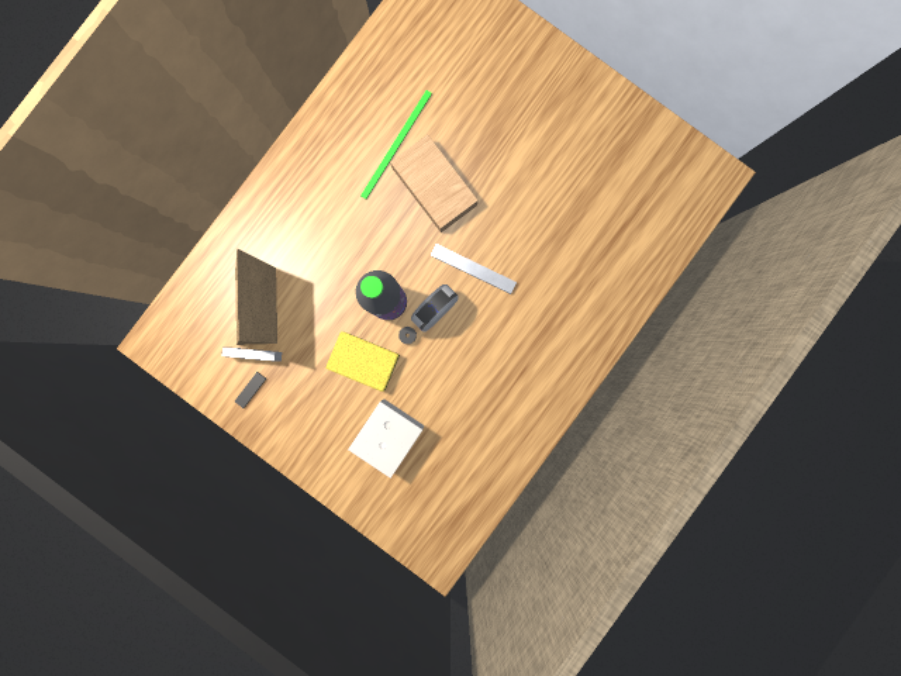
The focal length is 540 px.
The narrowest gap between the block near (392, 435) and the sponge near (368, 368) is 1.4 cm.
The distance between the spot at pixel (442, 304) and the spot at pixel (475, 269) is 11.6 cm.
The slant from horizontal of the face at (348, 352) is 0 degrees.
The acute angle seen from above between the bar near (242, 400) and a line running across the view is 53 degrees.
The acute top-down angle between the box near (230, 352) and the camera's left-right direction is 5 degrees.
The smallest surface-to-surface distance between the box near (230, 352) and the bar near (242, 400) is 2.3 cm.
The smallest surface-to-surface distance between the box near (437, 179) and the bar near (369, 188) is 1.0 cm.
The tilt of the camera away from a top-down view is 2 degrees.
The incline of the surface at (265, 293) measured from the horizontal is 90 degrees.
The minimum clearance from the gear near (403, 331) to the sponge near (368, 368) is 2.0 cm.
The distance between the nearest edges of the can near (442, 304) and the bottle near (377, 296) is 1.9 cm.
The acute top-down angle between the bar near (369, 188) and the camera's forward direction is 29 degrees.
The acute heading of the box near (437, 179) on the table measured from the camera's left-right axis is 53 degrees.
